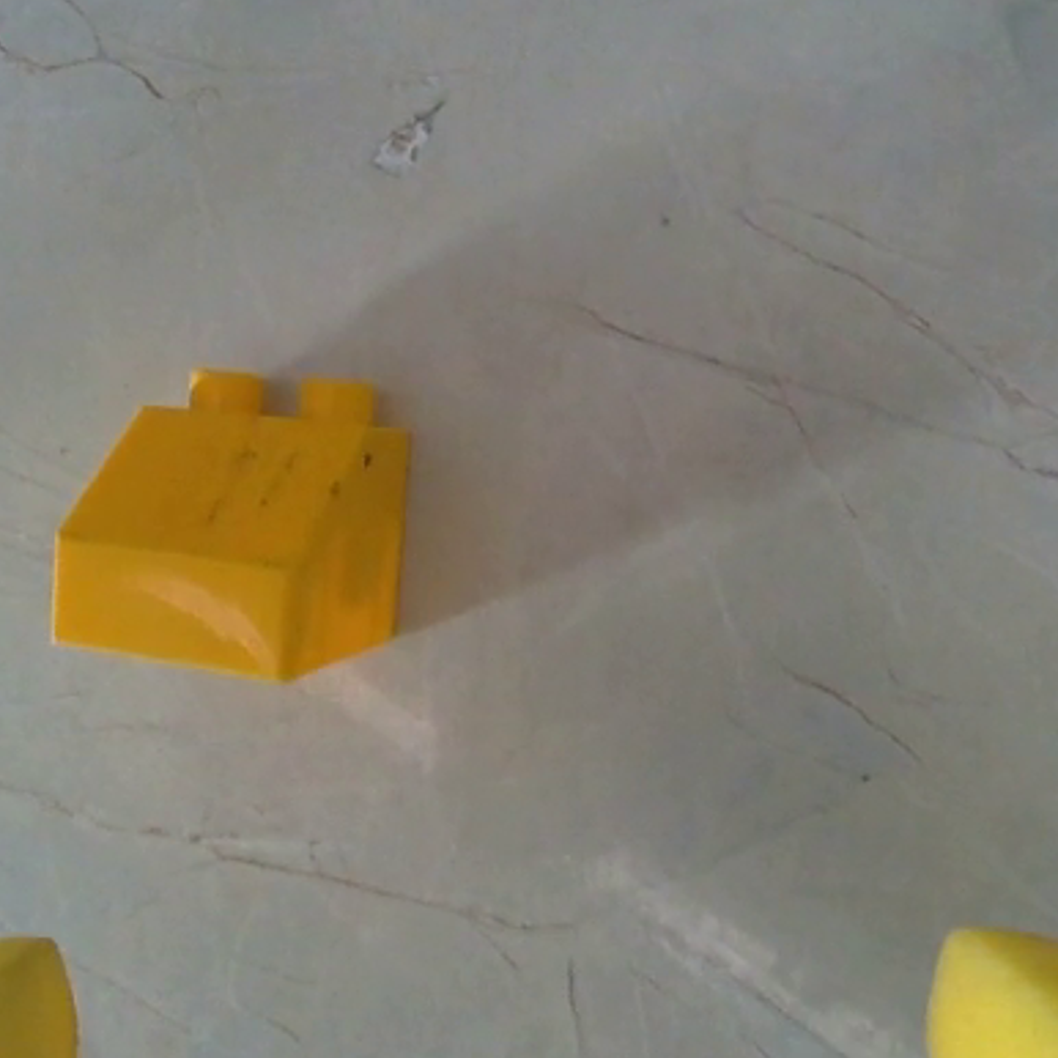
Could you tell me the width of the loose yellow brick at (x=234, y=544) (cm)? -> Around 4.1 cm across.
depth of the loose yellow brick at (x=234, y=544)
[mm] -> Maybe 119 mm.
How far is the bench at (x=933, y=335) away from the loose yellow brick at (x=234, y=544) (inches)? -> That's roughly 3.3 in.
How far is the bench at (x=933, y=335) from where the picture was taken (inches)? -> Depth: 4.8 in.
